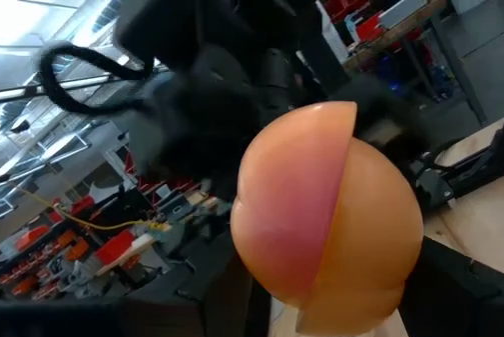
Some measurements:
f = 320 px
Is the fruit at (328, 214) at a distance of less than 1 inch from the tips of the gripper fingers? No
